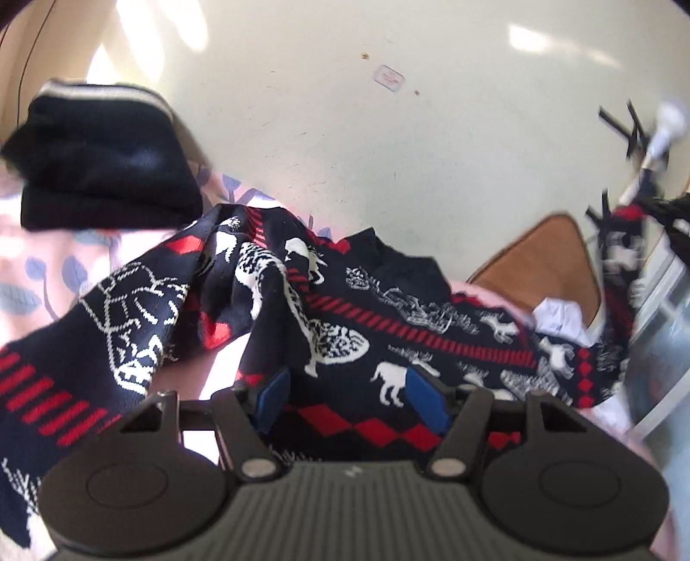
[request] Could you figure out which of the cream floor at pixel (388,130) and point (364,203) is farther away?
[reply] Point (364,203)
[request] what is distance between the small navy sweater at pixel (328,311) and the brown cushion at pixel (544,263)
Answer in m.
[reply] 0.448 m
[request] need distance point (238,142) to the folded black garment at pixel (104,164)
Answer in m.
[reply] 0.196 m
[request] Which one's further back, the brown cushion at pixel (544,263) or the small navy sweater at pixel (328,311)?
[reply] The brown cushion
[request] Say whether the folded black garment at pixel (104,164) is located less than 0.4 m from the camera that shot this. (yes/no)
[reply] Yes
[request] Need depth of point (470,132) from the camera. Answer in m.
[reply] 0.380 m
